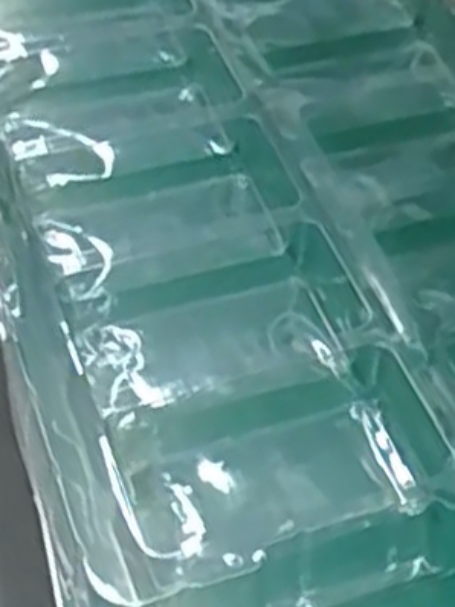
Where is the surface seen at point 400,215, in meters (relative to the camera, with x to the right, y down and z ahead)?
(0.059, -0.030, 0.353)

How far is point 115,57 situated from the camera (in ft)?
1.252

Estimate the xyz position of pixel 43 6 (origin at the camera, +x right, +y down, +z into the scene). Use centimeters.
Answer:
(-6.8, -11.0, 39.6)

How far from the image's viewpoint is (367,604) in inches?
10.20

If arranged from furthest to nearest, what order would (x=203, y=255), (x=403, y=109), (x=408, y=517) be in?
(x=403, y=109), (x=203, y=255), (x=408, y=517)

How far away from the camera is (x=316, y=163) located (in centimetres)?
36.3

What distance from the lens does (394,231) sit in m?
0.348

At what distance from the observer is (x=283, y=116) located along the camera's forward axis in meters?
0.369

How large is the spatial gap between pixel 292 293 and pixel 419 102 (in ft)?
0.347

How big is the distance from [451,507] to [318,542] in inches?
1.51

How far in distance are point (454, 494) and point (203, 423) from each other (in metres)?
0.073

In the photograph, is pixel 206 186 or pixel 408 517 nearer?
pixel 408 517

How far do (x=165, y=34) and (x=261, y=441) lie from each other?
6.59 inches

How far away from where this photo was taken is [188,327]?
325 mm

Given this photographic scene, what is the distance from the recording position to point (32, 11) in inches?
15.58

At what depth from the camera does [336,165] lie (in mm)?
365

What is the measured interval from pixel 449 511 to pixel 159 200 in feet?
0.476

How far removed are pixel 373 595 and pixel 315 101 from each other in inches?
7.50

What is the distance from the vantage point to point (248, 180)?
0.358 meters

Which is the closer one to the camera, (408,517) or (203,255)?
(408,517)

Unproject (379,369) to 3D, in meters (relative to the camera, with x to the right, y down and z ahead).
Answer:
(0.044, 0.019, 0.298)

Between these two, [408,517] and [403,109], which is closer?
[408,517]

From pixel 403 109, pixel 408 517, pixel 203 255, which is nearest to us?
pixel 408 517
